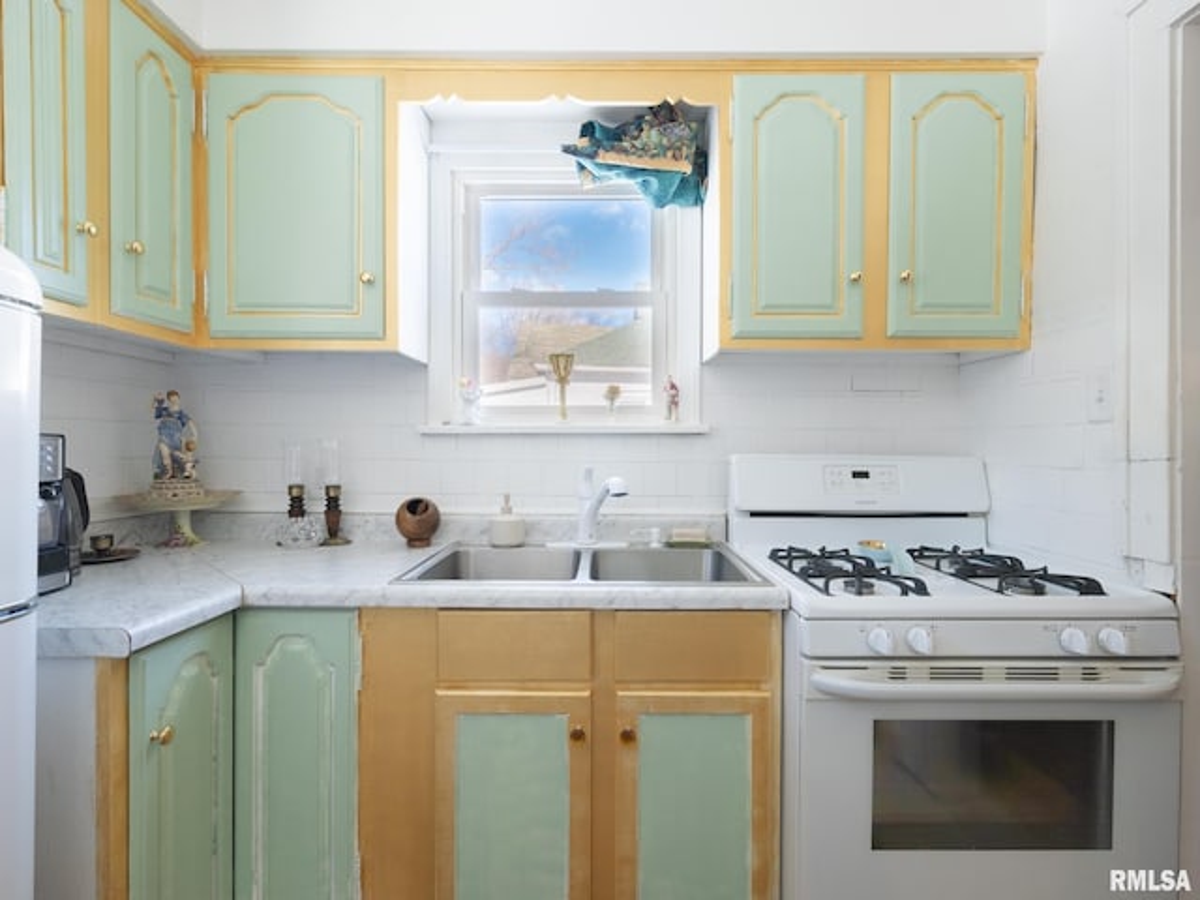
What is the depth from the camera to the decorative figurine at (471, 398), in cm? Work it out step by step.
Edge pixels: (470, 378), (470, 425)
Physical span across the line of sight ≈ 15.5 cm
Apparent span = 425 − 378 = 47 px
Focal length ≈ 690 px
Distance = focal length × physical span ÷ apparent span = 690 × 15.5 ÷ 47 = 227.6 cm
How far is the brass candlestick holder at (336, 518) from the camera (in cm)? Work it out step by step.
Edge pixels: (336, 483), (336, 545)
Physical span across the line of sight ≈ 19.4 cm
Apparent span = 545 − 483 = 62 px
Distance = focal length × physical span ÷ apparent span = 690 × 19.4 ÷ 62 = 215.9 cm
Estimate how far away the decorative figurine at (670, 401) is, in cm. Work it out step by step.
Edge pixels: (670, 377), (673, 421)
Physical span across the line of sight ≈ 14.7 cm
Apparent span = √((673 − 670)² + (421 − 377)²) = 44 px
Distance = focal length × physical span ÷ apparent span = 690 × 14.7 ÷ 44 = 230.5 cm
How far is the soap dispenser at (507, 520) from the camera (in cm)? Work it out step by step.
Edge pixels: (507, 493), (507, 547)
Physical span across the line of sight ≈ 16.9 cm
Apparent span = 547 − 493 = 54 px
Distance = focal length × physical span ÷ apparent span = 690 × 16.9 ÷ 54 = 215.9 cm
